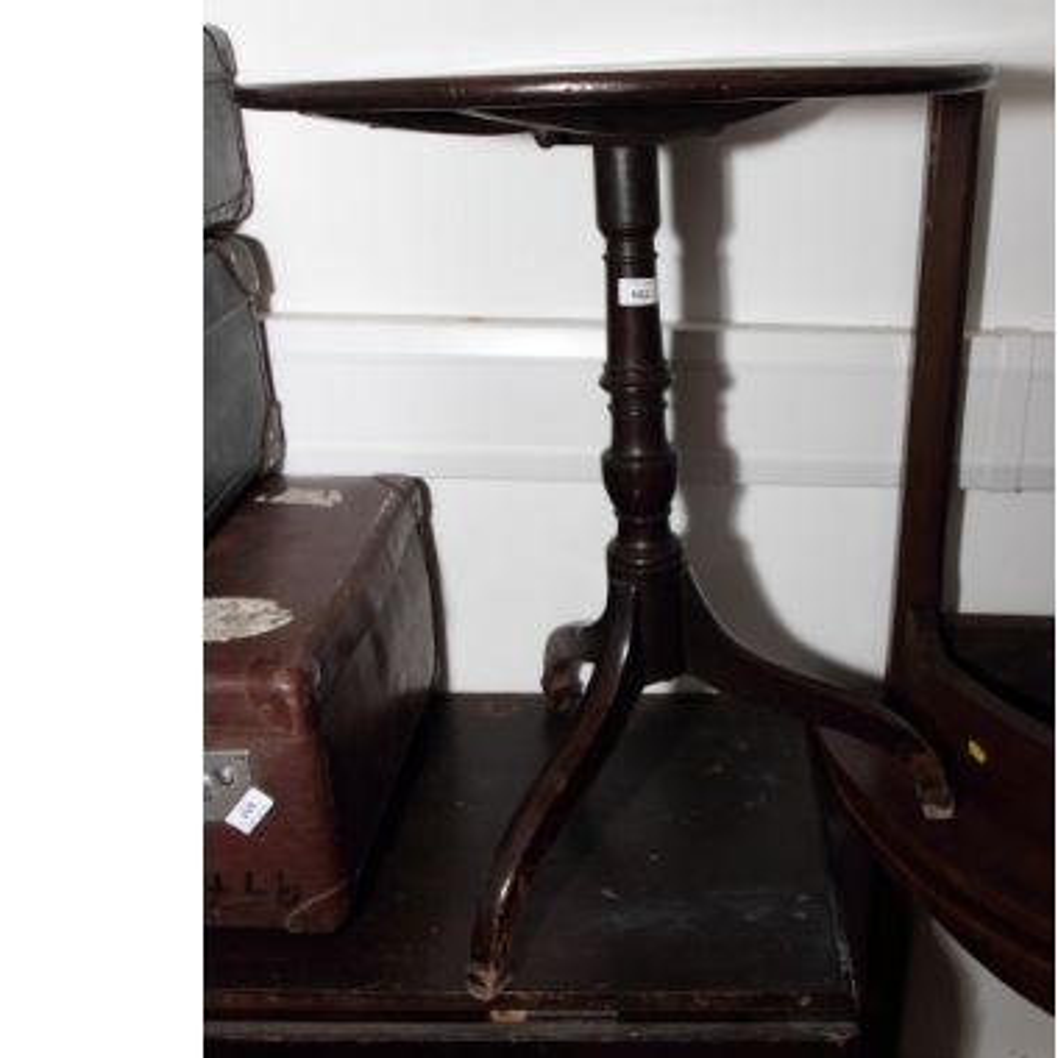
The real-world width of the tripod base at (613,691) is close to 0.37 meters.
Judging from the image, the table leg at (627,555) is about 0.69 meters long.
